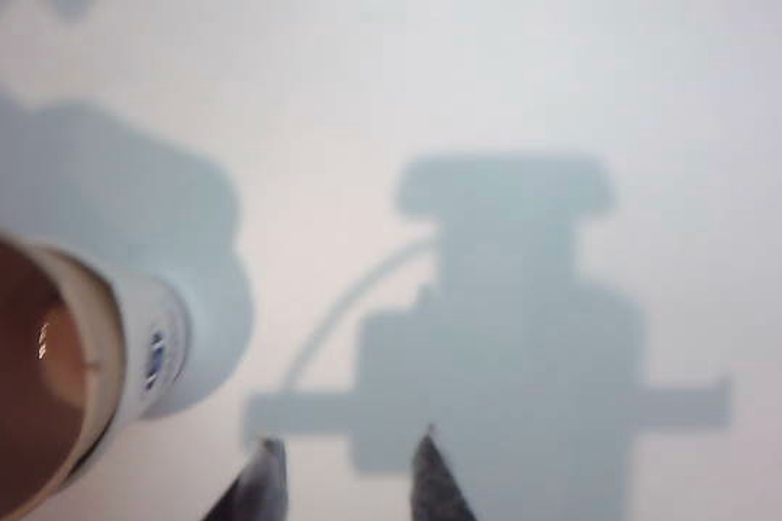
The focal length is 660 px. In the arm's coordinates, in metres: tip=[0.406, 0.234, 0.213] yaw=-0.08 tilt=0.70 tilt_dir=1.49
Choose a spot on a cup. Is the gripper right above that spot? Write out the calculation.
Cup: pixel (63, 341)
Where the gripper would land: (397, 335)
Offset right in the picture: about -0.120 m
Offset up in the picture: about -0.001 m
Picture right, in the arm's axes = (cos(yaw), sin(yaw)) = (cos(-0.08), sin(-0.08)) = (0.997, -0.080)
Picture up, in the arm's axes = (-sin(yaw), cos(yaw)) = (0.080, 0.997)
Move = offset right * picture right + offset up * picture up = -0.120 * (0.997, -0.080) + (-0.001) * (0.080, 0.997) = (-0.120, 0.009) m
New position = tip + move = (0.406, 0.234) + (-0.120, 0.009) = (0.286, 0.243) m
Distance to move = sqrt((-0.120)^2 + 0.009^2) = 0.120 m
Lined up (within 0.02 m)? 0.120 >= 0.02, so no
